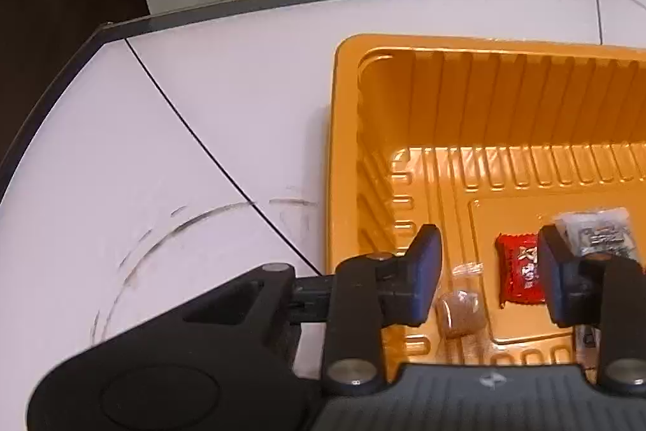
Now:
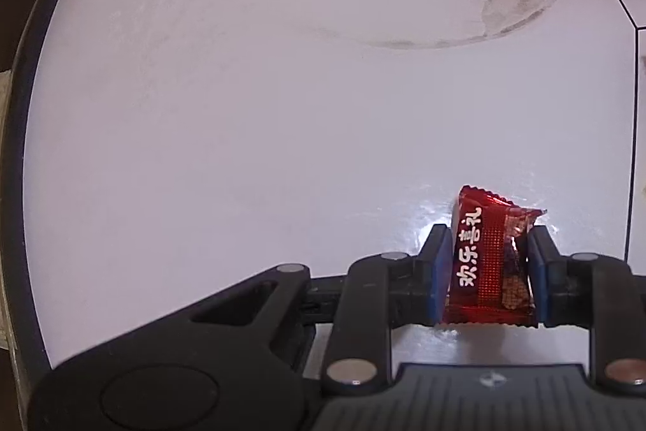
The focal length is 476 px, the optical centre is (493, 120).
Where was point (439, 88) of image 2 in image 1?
out of view
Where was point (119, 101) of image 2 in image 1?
out of view
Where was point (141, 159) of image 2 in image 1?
out of view
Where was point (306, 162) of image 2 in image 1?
out of view
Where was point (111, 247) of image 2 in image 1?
out of view
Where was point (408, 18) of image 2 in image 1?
out of view
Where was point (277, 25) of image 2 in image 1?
out of view
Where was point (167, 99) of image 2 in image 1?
out of view
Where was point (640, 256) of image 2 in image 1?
out of view
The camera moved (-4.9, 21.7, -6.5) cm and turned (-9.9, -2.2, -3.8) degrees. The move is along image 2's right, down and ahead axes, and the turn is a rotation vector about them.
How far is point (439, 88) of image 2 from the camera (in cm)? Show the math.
Match in image 1: out of view, so can't triangulate
Estimated depth: about 21.6 cm
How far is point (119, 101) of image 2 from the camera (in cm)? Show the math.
Match in image 1: out of view, so can't triangulate
Estimated depth: about 17.5 cm
